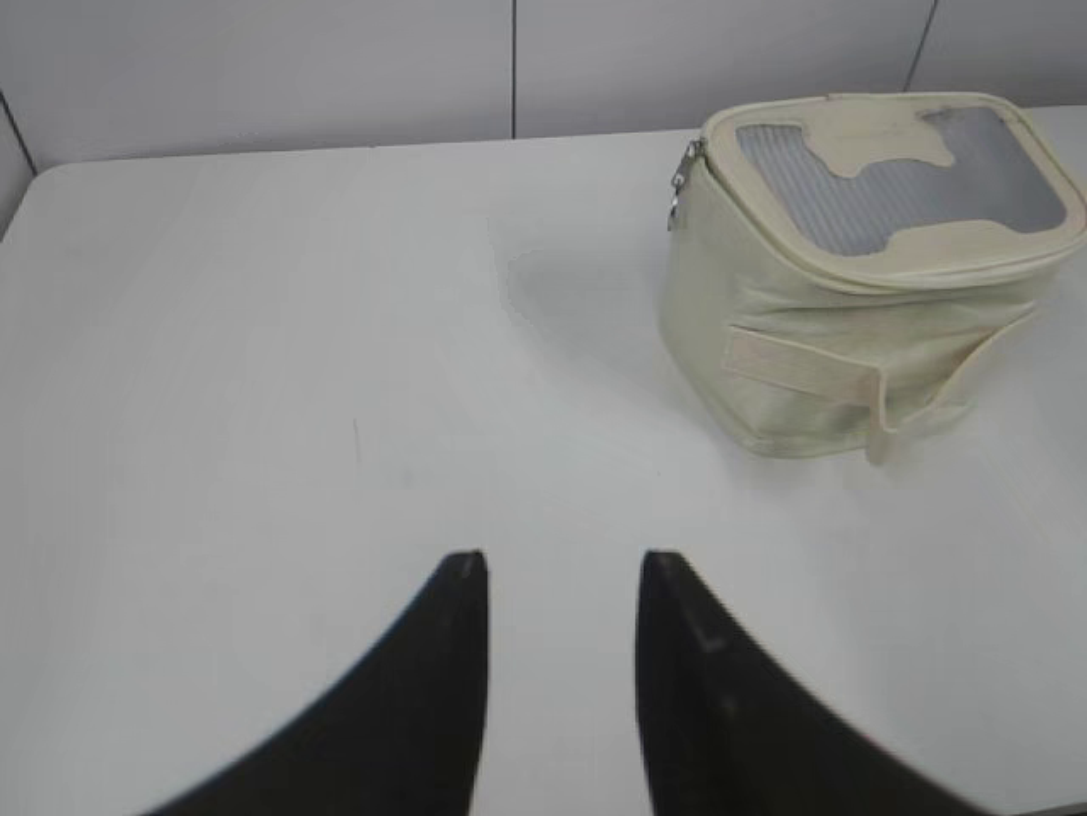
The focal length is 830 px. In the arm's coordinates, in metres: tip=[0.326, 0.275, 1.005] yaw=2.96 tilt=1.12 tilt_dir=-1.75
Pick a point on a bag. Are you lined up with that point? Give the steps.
Bag: at (850, 325)
Going straight down, the gripper lands: below the image
Error right in the image ≈ 0.143 m
Error up in the image ≈ 0.244 m
Image right, in the arm's axes = (cos(yaw), sin(yaw)) = (cos(2.96), sin(2.96)) = (-0.984, 0.181)
Image up, in the arm's axes = (-sin(yaw), cos(yaw)) = (-0.181, -0.984)
Move = error right · image right + error up · image up = 0.143 · (-0.984, 0.181) + 0.244 · (-0.181, -0.984) = (-0.185, -0.214) m
Target = tip + move = (0.326, 0.275) + (-0.185, -0.214) = (0.141, 0.061) m
Distance to move = √((-0.185)² + (-0.214)²) = 0.283 m
Lined up (within 0.02 m)? 0.283 ≥ 0.02, so no
